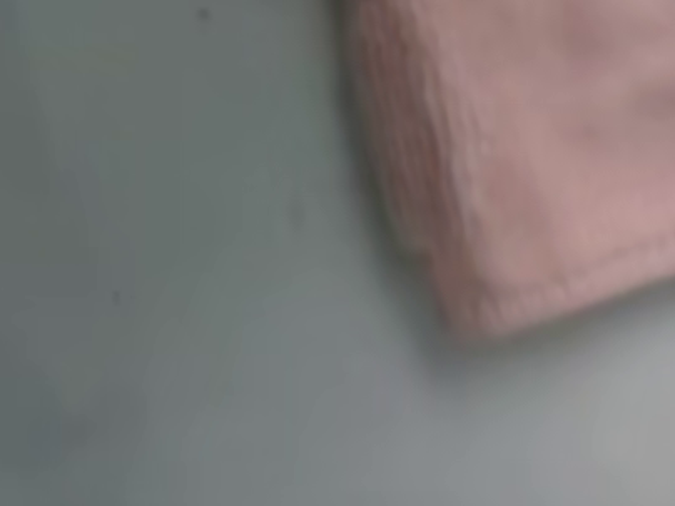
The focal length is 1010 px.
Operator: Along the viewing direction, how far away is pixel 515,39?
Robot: about 6.0 in
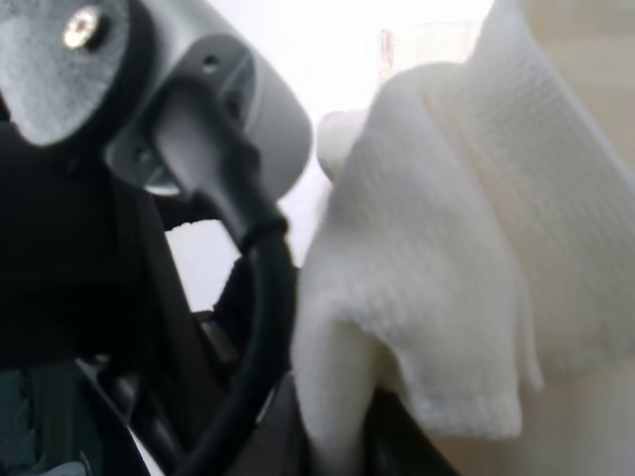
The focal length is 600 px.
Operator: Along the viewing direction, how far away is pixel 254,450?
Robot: about 3.5 in
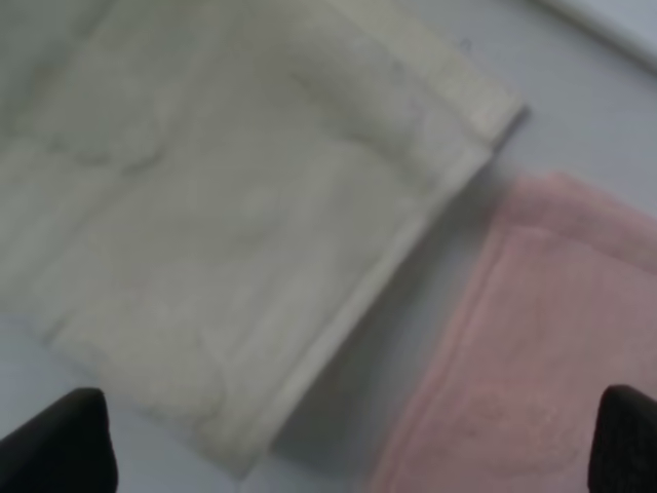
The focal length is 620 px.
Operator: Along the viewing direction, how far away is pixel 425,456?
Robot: about 7.3 in
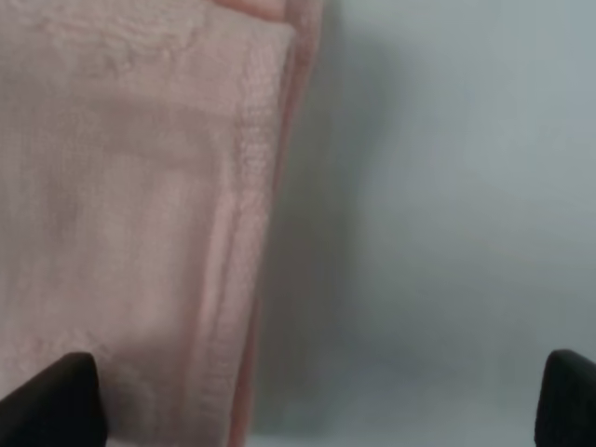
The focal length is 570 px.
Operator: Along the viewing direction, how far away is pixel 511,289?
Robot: about 5.6 in
